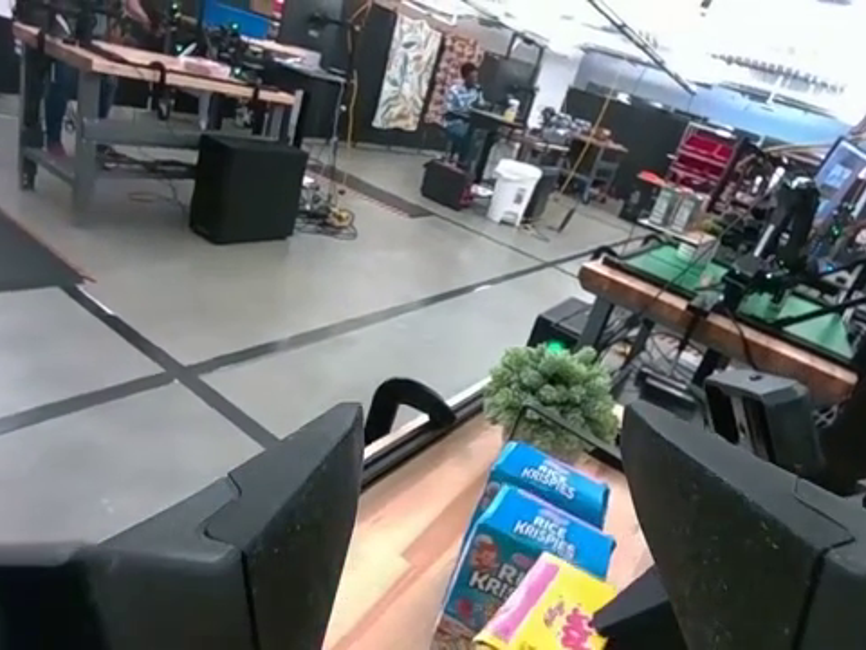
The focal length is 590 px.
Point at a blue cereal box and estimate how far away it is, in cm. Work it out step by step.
Pixel: (525, 470)
Endpoints: (490, 479), (609, 488)
Apparent size = √((609 − 490)² + (488 − 479)²) = 119 px
Actual size ≈ 8.0 cm
Depth = focal length × actual size ÷ apparent size = 590 × 8.0 ÷ 119 = 39.7 cm
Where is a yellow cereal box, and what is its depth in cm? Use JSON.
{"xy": [542, 622], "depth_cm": 26.9}
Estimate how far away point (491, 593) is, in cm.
33.5
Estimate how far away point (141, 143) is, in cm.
328.1
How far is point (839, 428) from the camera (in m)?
0.578
